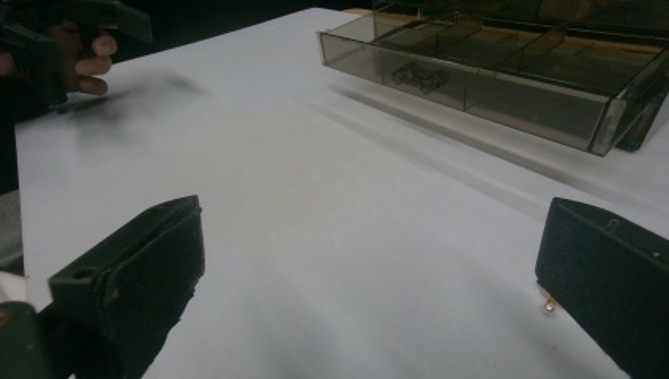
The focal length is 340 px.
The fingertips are 6.3 centimeters off the table.
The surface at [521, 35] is 5.9 centimeters above the table.
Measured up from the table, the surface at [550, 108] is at 5.0 centimeters.
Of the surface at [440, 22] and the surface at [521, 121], the surface at [521, 121] is lower.
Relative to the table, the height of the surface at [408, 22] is 5.6 centimeters.
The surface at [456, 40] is 4.8 centimeters above the table.
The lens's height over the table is 14.0 centimeters.
